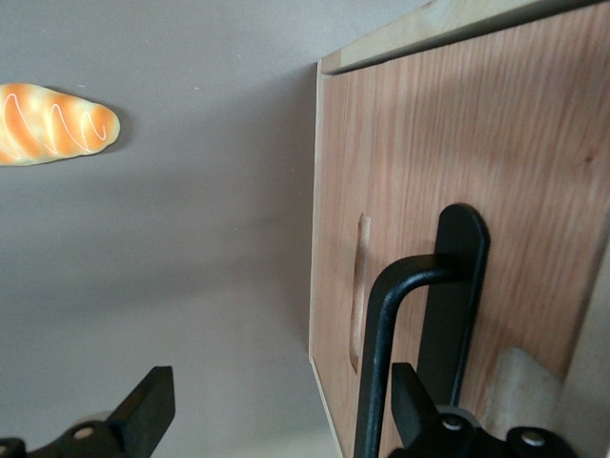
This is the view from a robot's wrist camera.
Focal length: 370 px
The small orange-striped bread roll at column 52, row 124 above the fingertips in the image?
Yes.

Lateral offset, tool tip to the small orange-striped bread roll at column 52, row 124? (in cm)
The lateral shift required before the jaws line up with the small orange-striped bread roll at column 52, row 124 is 19.1 cm to the left.

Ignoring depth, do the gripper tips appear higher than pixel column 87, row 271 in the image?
No.

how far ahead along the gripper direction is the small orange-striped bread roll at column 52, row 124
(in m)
For the fingertips to be even with the small orange-striped bread roll at column 52, row 124, the arm must advance 0.153 m.

